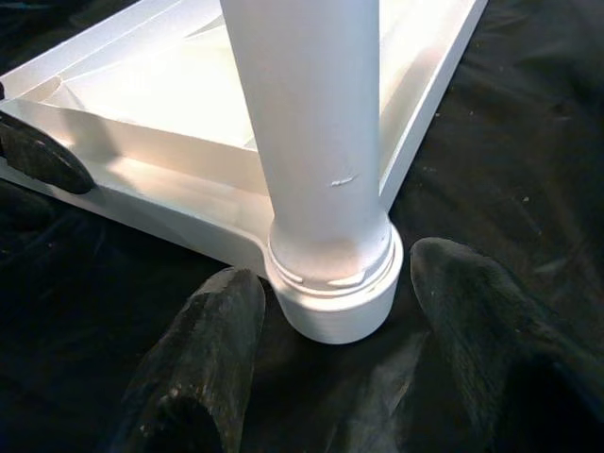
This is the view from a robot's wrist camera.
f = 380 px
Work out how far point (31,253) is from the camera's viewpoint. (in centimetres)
About 22 cm.
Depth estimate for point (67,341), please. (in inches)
About 7 in.
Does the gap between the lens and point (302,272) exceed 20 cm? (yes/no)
No.
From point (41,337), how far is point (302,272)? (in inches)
About 6 in.
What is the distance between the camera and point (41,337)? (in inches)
About 7 in.
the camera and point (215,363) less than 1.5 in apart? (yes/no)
No.
